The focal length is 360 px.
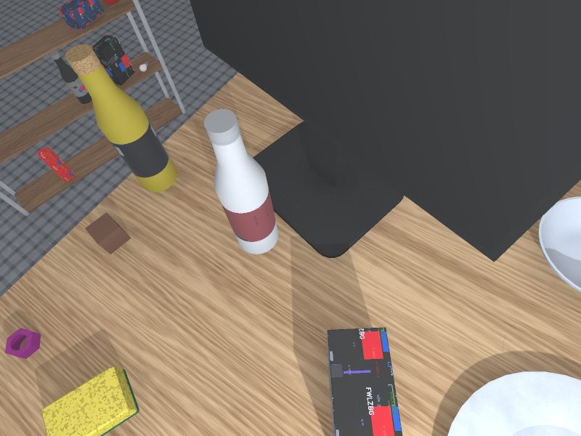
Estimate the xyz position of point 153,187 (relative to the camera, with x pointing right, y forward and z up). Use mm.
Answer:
(-216, 576, 48)

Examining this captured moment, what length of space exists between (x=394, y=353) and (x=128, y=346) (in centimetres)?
33.4

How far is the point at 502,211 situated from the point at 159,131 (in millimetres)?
1866

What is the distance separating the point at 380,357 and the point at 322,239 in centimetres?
18.7

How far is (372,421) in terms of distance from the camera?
342 millimetres

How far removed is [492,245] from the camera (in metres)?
0.35

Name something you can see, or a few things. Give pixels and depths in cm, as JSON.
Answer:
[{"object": "cube", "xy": [107, 233], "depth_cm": 51.2}, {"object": "bottle", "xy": [241, 185], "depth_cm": 38.6}, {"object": "nut", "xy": [17, 340], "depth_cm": 47.5}]

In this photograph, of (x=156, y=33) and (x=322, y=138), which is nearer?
(x=322, y=138)

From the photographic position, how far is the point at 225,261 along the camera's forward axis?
1.698ft

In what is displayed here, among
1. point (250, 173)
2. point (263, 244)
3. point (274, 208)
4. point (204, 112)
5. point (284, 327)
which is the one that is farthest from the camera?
point (204, 112)

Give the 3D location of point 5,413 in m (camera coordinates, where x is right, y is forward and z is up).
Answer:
(-0.343, 0.439, -0.236)

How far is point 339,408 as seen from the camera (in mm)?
349

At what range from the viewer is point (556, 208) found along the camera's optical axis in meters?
0.49

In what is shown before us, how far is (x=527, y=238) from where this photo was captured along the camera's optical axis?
50.1cm

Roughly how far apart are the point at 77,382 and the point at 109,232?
0.632 ft

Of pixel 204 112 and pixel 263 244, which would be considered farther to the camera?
pixel 204 112

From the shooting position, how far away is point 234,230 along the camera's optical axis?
47.4 cm

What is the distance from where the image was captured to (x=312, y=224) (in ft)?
1.72
